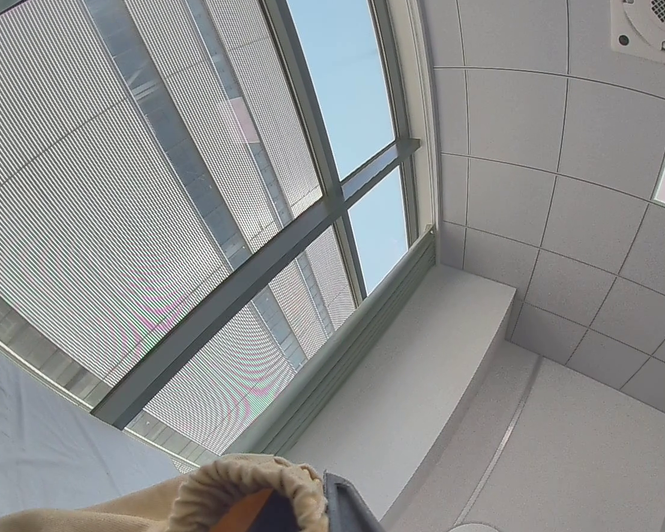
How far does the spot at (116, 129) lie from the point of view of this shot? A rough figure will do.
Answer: The camera is 91 centimetres from the spot at (116, 129).
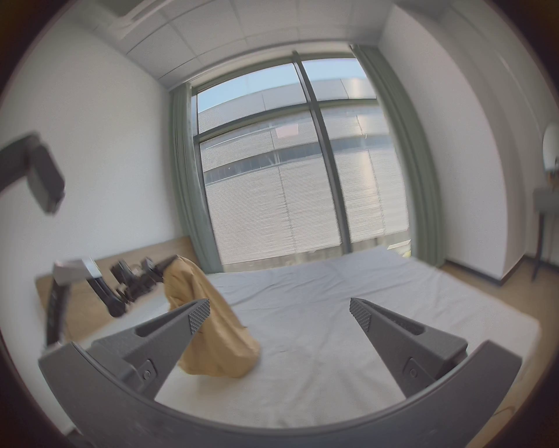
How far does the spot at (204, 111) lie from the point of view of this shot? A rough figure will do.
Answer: The camera is 166 centimetres from the spot at (204, 111).
